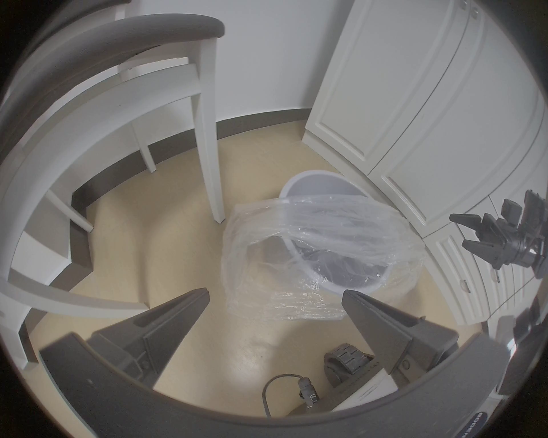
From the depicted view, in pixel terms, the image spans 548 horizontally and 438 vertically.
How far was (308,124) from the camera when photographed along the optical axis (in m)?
0.668

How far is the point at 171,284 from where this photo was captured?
0.316 metres

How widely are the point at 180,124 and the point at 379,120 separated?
0.770 m

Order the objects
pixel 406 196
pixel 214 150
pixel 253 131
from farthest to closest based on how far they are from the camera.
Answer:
pixel 253 131 → pixel 406 196 → pixel 214 150

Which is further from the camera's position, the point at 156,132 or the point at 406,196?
the point at 406,196

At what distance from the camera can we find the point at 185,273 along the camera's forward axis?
0.339 m

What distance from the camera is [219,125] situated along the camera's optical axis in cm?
58.1

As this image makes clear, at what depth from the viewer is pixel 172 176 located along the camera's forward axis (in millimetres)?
476

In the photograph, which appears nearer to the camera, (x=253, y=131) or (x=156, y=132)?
(x=156, y=132)

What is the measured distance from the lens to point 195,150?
56.7 cm

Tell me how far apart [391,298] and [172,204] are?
844 mm

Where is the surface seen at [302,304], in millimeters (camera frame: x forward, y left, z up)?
(348, -73, -221)

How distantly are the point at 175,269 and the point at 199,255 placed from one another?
0.247ft

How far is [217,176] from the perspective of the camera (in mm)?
285

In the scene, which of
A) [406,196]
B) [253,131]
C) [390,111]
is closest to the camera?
[390,111]

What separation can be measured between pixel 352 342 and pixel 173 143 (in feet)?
3.094

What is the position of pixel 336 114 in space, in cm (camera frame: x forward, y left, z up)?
(53.6, -27.6, 46.8)

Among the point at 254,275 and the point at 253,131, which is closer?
the point at 254,275

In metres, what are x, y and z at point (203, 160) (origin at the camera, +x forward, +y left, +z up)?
(0.239, 0.128, 0.107)

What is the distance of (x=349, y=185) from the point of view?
286 mm

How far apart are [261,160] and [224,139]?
232 mm

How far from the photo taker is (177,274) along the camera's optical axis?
332mm

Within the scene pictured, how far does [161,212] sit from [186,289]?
0.843 feet
